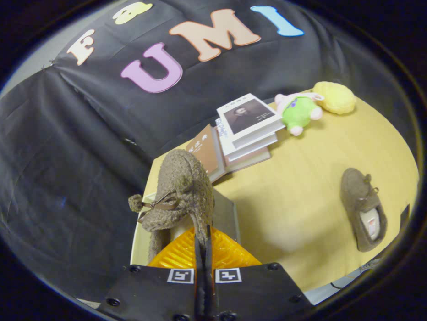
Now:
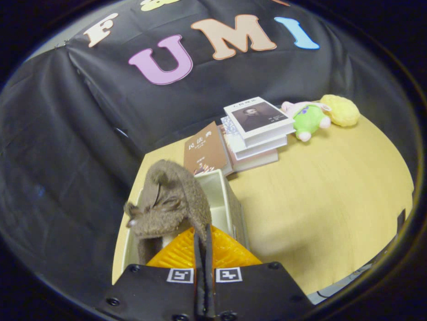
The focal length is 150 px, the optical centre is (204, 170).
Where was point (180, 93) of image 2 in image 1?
[177, 99]
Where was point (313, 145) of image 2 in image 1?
[307, 138]
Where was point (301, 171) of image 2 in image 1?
[294, 167]
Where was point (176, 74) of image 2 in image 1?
[168, 81]
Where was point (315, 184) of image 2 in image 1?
[308, 180]
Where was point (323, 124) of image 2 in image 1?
[314, 115]
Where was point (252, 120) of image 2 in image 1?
[241, 120]
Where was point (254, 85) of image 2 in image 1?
[246, 81]
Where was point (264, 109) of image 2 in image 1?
[253, 107]
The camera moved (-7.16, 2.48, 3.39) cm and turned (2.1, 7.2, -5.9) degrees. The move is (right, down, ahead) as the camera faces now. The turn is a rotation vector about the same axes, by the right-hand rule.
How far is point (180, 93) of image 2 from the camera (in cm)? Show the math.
Same point in image 1: (177, 99)
Lens distortion: too large to triangulate
Estimated depth ≈ 70.0 cm
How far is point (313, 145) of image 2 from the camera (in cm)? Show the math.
Same point in image 1: (307, 138)
Lens distortion: too large to triangulate
Estimated depth ≈ 39.9 cm
